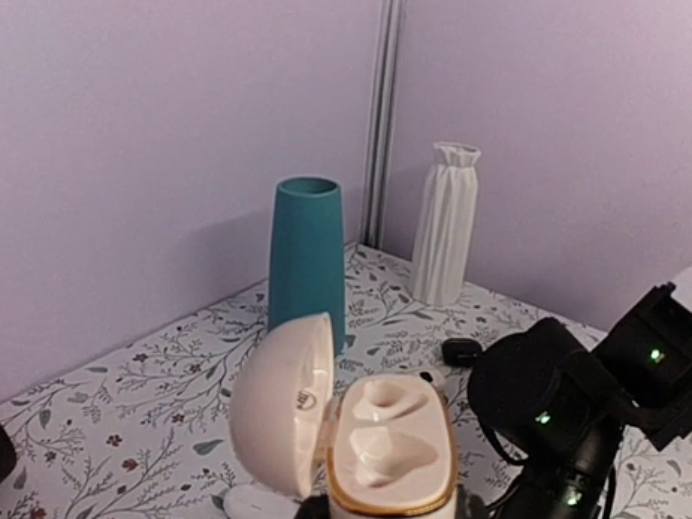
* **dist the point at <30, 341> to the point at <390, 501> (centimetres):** 57
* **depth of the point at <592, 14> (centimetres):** 64
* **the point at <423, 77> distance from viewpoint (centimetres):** 85
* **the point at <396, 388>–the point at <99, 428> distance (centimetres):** 49
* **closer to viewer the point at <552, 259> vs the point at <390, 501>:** point at <390, 501>
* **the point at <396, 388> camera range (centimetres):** 10
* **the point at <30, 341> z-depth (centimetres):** 51
